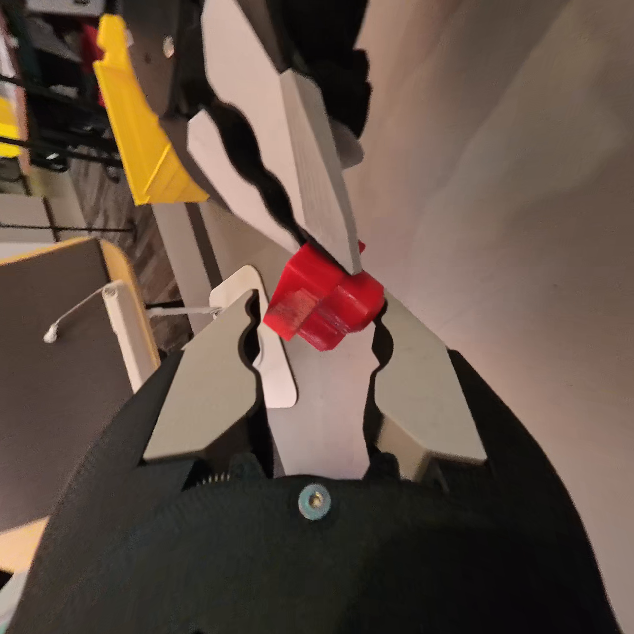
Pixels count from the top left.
the surface at (491, 256) depth - 20.4 centimeters
depth separation the surface at (375, 347) to the surface at (509, 296) - 9.2 centimeters
depth of the surface at (276, 209) - 10.6 centimeters
